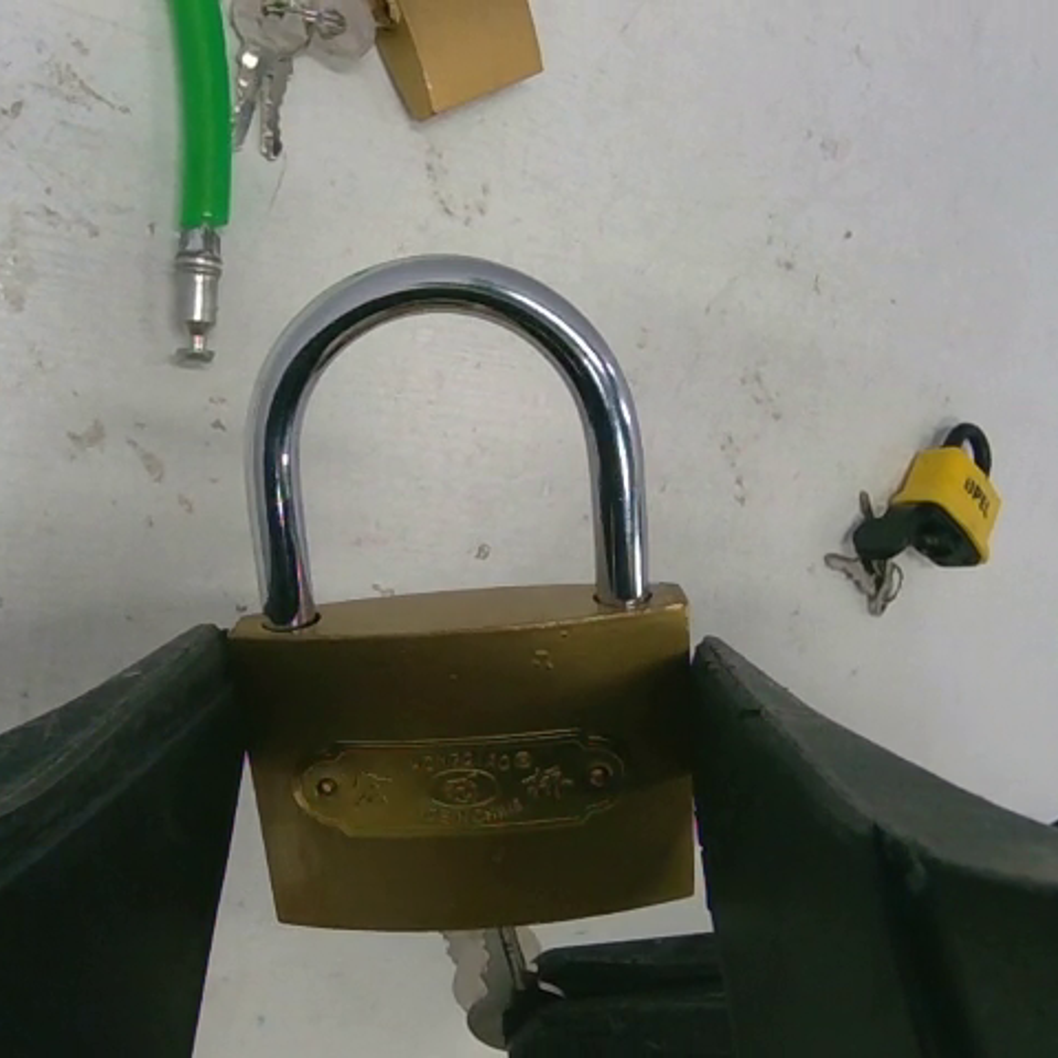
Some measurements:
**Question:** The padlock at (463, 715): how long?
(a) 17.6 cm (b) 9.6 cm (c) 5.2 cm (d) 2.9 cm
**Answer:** (b)

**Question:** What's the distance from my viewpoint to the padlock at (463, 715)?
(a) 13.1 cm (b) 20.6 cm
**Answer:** (a)

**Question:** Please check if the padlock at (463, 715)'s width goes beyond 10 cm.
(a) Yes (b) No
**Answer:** (b)

